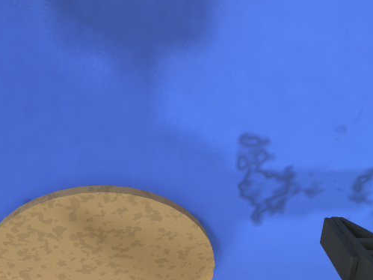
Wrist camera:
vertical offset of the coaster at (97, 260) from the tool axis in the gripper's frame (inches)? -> 1.6 down
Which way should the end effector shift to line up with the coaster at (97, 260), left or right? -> left
